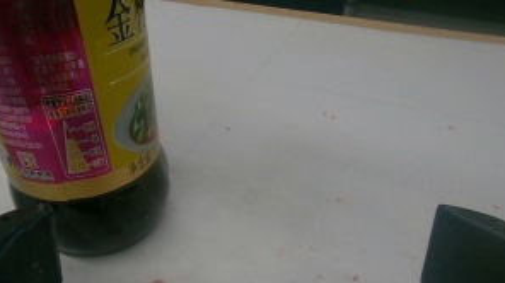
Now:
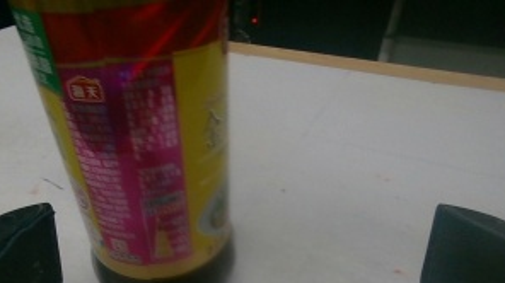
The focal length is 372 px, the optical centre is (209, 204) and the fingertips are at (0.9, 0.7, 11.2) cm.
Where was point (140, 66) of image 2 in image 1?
out of view
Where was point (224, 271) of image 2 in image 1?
[155, 199]
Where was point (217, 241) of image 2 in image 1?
[141, 159]
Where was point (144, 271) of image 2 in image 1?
[59, 191]
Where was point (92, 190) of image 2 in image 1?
out of view
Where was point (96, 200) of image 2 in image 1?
out of view
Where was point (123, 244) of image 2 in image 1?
[31, 157]
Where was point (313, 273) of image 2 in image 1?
[253, 204]
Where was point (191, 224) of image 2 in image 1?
[106, 133]
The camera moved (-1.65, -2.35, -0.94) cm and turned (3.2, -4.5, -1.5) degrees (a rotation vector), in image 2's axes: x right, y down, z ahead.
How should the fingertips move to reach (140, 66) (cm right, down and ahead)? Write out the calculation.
Same point in image 1: out of view, so can't triangulate
Estimated depth: about 9.2 cm
Right of the camera = (x - centre x) * depth / focal length = (140 - 209) * 9.2 / 372 = -1.7 cm
Down from the camera = (y - centre y) * depth / focal length = (66 - 204) * 9.2 / 372 = -3.4 cm
Offset = (right, down, depth) - fingertips = (-1.7, -3.4, 9.2) - (0.9, 0.7, 11.2) = (-2.6, -4.1, -2.0) cm
Would closing now pinch that exact spot? no
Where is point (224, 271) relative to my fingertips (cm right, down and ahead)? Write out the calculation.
Same point in image 1: (155, 199)
Lens distortion: small
With the camera's turn undone = (155, 199) rotated by (-3.2, 4.5, 1.5) degrees = (184, 219)
Parallax in y = 219 - 271 = -52 px
Pixels from centre = 219 - 204 = 15 px
Depth = (focal length * move down - pixels from centre * move ahead) / parallax = (372 * (-2.35) - 15 * (-0.94)) / (-52) = (-874.2 - (-14.1)) / (-52) = -860.1 / (-52) = 16.5 cm
Right of the camera = (x - centre x) * depth / focal length = (224 - 209) * 16.5 / 372 = 0.7 cm
Down from the camera = (y - centre y) * depth / focal length = (271 - 204) * 16.5 / 372 = 3.0 cm
Offset = (right, down, depth) - fingertips = (0.7, 3.0, 16.5) - (0.9, 0.7, 11.2) = (-0.2, 2.3, 5.3) cm
Would closing now pinch that exact spot? no
